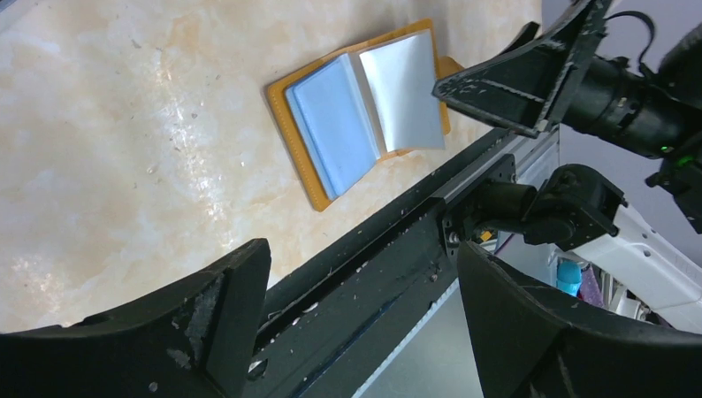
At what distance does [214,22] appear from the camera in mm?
231

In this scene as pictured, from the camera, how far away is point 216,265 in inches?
4.55

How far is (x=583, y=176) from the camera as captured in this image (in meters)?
0.403

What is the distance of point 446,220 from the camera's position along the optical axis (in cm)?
43.9

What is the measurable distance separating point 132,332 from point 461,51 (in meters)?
0.442

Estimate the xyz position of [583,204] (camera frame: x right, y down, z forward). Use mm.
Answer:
(237, 6, 380)

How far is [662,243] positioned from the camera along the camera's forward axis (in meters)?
0.391

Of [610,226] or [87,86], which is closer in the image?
[87,86]

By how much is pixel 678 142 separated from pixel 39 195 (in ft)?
1.370

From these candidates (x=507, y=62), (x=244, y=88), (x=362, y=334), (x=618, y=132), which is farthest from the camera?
(x=362, y=334)

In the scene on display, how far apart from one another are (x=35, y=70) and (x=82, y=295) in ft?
0.371

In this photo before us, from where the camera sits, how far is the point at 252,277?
0.128 meters

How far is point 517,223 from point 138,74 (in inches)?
15.62

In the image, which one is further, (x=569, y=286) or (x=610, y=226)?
(x=569, y=286)

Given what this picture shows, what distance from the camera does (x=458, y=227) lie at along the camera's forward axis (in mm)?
457

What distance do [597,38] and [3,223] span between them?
361mm

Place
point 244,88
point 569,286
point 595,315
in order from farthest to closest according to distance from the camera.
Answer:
point 569,286 > point 244,88 > point 595,315

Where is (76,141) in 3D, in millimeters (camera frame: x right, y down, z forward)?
(-136, -28, 192)

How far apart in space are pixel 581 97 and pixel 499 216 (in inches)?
7.74

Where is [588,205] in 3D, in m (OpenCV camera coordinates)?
(0.243, 0.007, 0.381)

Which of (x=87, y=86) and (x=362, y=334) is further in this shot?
(x=362, y=334)

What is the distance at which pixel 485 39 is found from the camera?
1.525 feet

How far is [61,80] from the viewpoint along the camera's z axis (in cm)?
18.4
